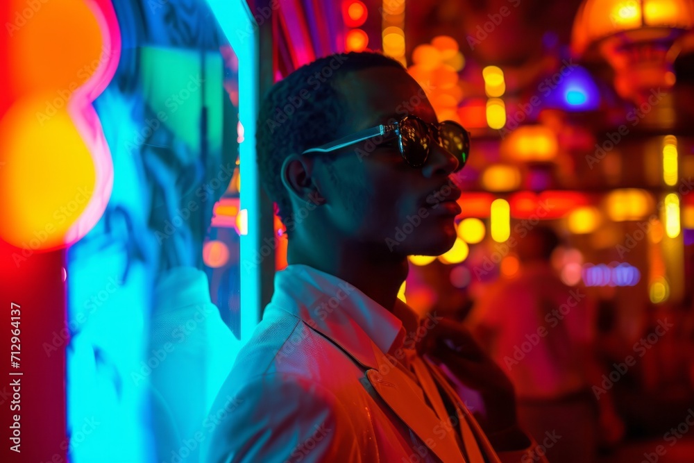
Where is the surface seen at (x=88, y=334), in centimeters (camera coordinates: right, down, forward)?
(-49, 19, 107)

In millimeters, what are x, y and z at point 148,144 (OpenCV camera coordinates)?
(-457, -202, 1311)

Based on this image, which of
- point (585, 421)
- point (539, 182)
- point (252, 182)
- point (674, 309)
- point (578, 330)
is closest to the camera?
point (252, 182)

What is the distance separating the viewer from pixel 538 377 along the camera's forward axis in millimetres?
3475

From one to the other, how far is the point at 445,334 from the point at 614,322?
239 inches

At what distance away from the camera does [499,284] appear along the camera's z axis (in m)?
3.71

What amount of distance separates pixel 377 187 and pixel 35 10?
755 mm

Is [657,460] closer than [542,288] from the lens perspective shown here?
No

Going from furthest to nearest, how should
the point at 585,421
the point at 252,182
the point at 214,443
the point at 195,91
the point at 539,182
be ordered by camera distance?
the point at 539,182, the point at 585,421, the point at 252,182, the point at 195,91, the point at 214,443

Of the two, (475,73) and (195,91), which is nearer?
(195,91)

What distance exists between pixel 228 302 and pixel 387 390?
836mm

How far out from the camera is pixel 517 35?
684cm

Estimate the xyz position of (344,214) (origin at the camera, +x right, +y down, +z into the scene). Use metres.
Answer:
(-0.01, -0.04, 1.36)

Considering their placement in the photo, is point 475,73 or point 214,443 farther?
point 475,73

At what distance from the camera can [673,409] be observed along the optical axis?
20.5 feet

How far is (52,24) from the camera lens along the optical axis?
40.2 inches

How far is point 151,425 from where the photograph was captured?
1290mm

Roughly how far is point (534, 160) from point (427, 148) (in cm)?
528

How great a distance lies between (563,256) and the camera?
947 cm

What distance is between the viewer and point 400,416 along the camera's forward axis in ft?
3.60

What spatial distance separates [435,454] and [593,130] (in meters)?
7.44

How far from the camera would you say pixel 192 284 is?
153 cm

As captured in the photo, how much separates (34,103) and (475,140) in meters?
7.31
